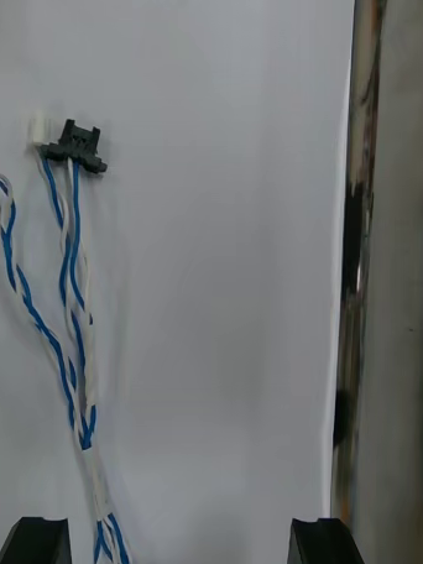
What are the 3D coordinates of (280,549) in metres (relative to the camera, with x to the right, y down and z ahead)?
(0.019, 0.076, 0.137)

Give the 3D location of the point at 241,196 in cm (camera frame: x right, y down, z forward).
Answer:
(0.8, -2.2, 13.0)

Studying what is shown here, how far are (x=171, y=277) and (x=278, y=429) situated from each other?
52mm

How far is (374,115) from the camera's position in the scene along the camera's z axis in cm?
13.3

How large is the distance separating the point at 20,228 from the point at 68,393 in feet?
0.141

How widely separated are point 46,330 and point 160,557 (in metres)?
0.069

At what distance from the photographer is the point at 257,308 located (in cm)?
13.2

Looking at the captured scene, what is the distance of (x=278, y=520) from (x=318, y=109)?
11.4cm

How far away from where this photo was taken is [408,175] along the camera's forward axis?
0.123 metres

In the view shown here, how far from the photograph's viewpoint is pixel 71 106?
0.118 meters

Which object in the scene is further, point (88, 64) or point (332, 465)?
point (332, 465)

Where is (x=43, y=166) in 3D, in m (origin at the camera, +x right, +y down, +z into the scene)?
(-0.041, -0.028, 0.117)

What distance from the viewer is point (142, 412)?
12.6 centimetres

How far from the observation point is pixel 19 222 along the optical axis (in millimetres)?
116

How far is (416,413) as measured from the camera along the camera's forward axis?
0.390 ft

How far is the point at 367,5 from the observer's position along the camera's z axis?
13.3 cm

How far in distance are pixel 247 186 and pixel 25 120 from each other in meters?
0.058

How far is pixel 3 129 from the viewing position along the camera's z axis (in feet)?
0.376
